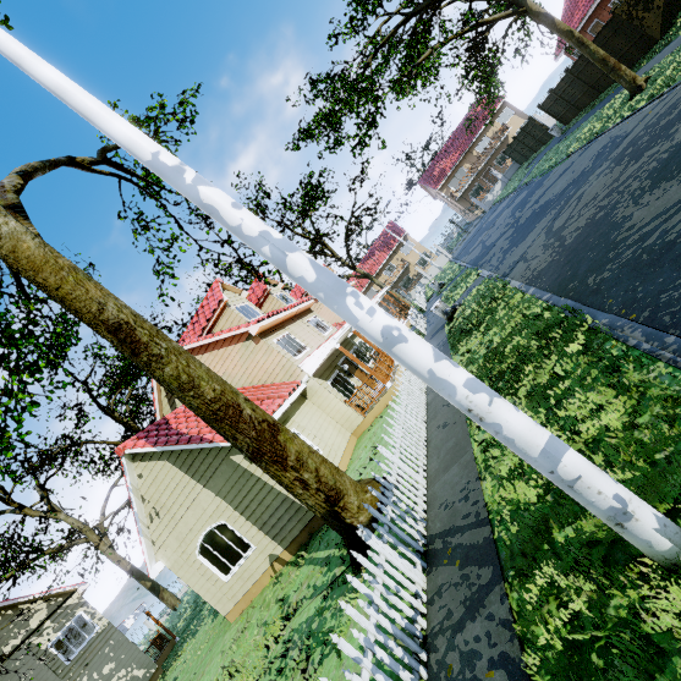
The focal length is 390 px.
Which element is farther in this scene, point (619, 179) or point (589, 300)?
point (619, 179)

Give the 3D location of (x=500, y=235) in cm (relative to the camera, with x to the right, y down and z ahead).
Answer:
(890, -593, 2227)

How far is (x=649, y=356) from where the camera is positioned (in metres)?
4.72

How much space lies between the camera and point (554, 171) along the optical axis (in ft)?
68.2

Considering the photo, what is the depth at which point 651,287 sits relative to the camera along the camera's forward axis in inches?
224

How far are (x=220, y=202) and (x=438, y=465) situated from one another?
6.42m

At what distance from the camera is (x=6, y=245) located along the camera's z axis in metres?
7.68

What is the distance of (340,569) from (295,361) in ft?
31.5

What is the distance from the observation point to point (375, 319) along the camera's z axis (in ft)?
9.74

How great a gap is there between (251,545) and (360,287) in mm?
49472

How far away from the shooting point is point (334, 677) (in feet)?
18.6

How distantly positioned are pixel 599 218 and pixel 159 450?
1384cm

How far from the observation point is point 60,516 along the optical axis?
38793 mm

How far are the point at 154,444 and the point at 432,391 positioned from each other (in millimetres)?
8871

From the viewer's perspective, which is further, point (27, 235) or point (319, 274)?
point (27, 235)

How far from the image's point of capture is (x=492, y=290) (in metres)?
13.6

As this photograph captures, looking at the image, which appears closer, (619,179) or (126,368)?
(619,179)

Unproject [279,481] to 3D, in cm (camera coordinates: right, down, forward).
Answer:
(-130, 292, 818)

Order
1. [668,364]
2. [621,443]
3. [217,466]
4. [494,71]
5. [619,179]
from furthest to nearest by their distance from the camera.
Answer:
[494,71] > [217,466] > [619,179] > [668,364] > [621,443]

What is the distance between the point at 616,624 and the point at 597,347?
378cm

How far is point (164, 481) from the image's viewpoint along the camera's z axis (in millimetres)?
12920

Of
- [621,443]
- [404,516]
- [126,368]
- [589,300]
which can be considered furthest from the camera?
[126,368]

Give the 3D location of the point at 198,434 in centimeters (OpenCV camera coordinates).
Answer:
(-465, 305, 1259)
